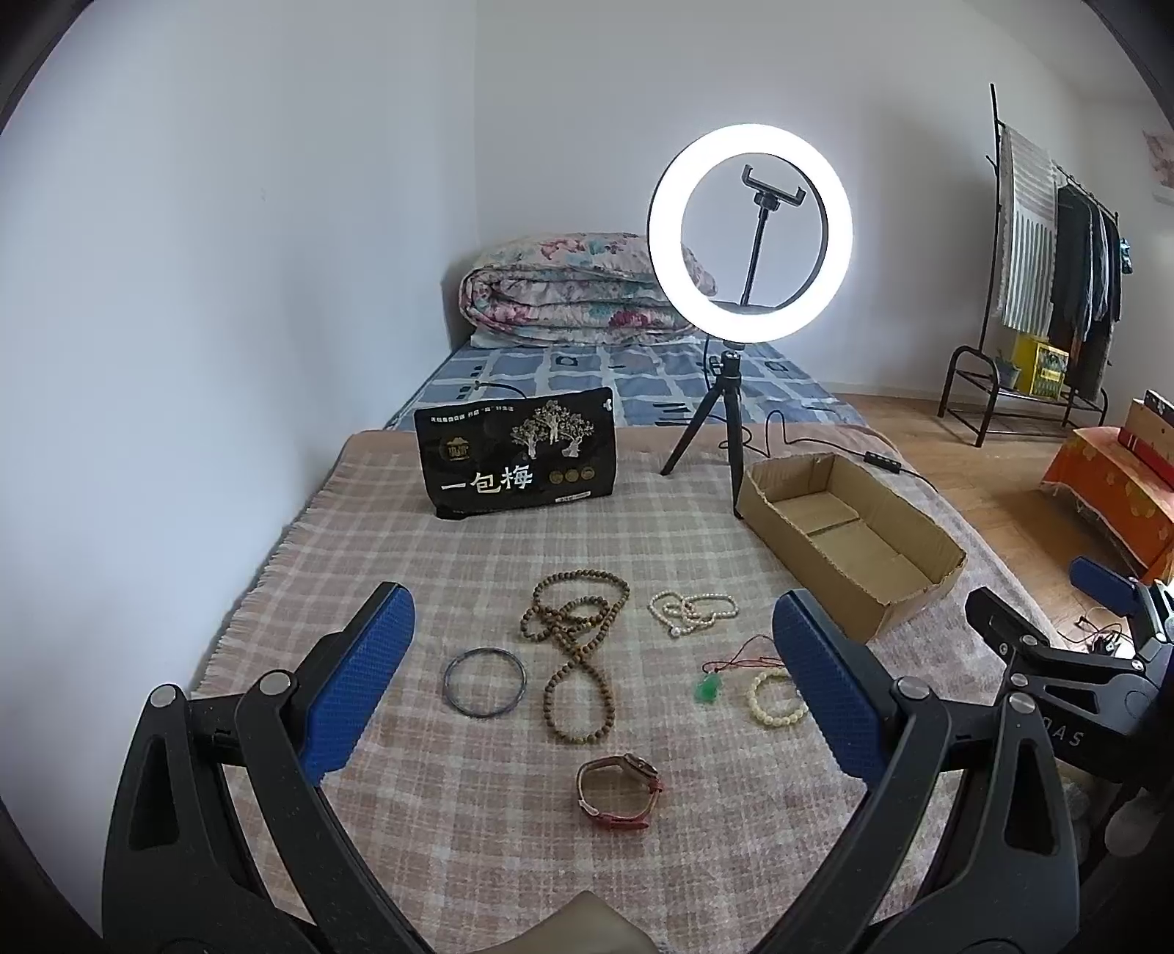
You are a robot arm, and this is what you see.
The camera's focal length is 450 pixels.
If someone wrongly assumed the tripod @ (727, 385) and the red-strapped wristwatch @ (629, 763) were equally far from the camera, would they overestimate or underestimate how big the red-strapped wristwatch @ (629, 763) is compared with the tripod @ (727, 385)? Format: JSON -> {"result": "overestimate"}
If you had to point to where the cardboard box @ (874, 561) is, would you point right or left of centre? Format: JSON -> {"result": "right"}
